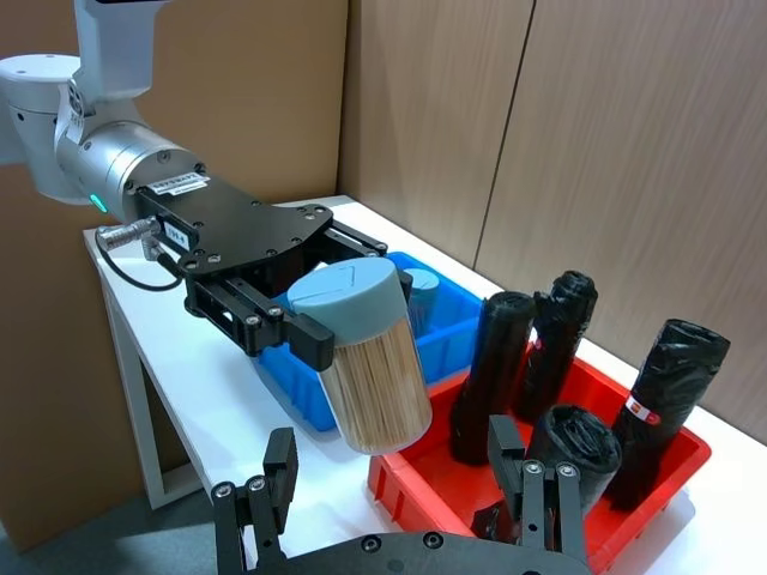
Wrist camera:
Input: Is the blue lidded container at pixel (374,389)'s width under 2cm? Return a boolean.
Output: False
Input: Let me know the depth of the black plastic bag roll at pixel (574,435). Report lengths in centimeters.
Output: Approximately 25.1cm.
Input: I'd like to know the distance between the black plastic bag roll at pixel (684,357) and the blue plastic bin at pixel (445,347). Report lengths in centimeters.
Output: Approximately 21.9cm.
